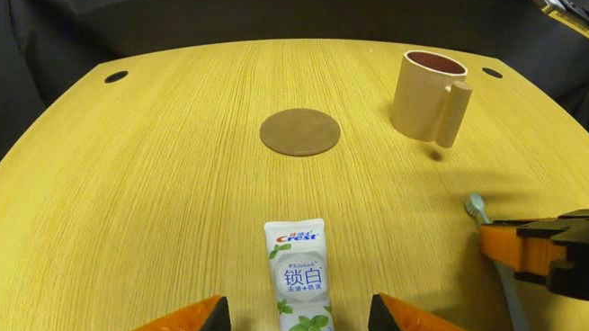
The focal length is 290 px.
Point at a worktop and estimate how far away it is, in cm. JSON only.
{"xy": [111, 218], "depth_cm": 21.8}
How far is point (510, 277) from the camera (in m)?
0.185
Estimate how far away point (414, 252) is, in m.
0.208
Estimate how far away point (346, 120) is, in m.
0.324
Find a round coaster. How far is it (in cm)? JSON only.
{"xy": [299, 131], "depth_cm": 30.4}
